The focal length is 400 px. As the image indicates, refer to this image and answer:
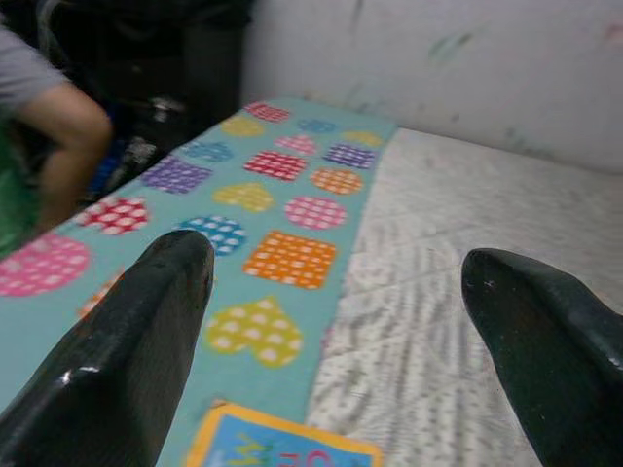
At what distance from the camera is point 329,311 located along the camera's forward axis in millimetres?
569

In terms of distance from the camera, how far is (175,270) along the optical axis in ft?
0.251

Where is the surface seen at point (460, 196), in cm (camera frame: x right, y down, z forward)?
(35.2, -9.6, 96.2)

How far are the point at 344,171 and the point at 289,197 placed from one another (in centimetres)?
20.2

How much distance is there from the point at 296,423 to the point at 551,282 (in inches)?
15.57

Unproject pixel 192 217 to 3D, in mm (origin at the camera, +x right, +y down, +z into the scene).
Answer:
(-227, -33, 723)

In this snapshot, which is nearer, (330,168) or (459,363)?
(459,363)

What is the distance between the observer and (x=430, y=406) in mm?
461

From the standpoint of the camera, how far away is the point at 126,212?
2.302 ft

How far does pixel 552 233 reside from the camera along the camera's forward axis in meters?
0.866

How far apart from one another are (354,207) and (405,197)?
0.490 feet

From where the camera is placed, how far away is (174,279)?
0.074 m

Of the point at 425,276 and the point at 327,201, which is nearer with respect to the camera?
the point at 425,276

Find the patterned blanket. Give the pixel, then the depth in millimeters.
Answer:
(283, 185), 876 millimeters

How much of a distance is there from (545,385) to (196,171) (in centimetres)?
86.7

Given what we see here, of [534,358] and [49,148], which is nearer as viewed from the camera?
[534,358]

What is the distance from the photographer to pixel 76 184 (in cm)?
101.4

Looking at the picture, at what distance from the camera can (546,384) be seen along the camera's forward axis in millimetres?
70
